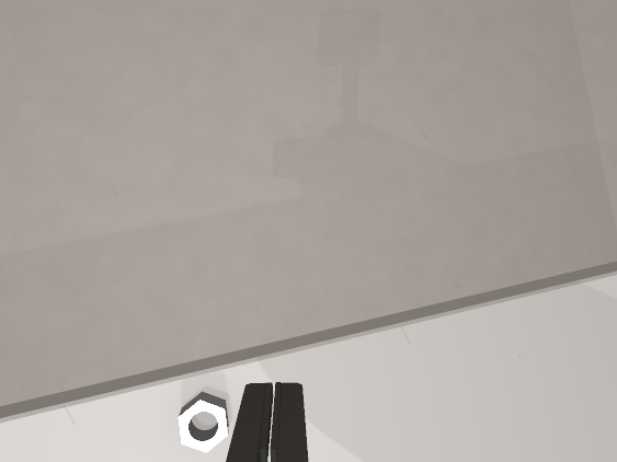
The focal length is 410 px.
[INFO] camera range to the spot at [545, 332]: 27.8 cm.
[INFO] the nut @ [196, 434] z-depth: 23.3 cm.
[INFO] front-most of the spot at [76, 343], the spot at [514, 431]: The spot at [514, 431].
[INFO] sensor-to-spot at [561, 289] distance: 28.1 cm.
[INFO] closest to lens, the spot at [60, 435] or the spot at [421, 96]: The spot at [60, 435].
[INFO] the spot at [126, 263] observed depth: 88.0 cm.
